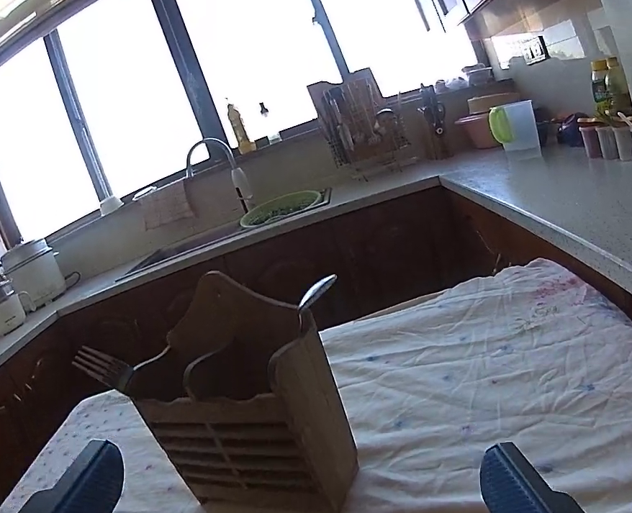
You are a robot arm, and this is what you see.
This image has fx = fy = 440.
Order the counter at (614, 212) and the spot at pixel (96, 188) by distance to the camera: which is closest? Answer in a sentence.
Comparing the counter at (614, 212) and the spot at pixel (96, 188), the smaller distance from the camera belongs to the counter at (614, 212).

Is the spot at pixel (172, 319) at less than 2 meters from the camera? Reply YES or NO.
YES

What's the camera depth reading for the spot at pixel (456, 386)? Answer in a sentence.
Seen from the camera, the spot at pixel (456, 386) lies at a depth of 0.39 meters.

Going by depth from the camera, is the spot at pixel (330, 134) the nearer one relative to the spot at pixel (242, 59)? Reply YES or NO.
YES

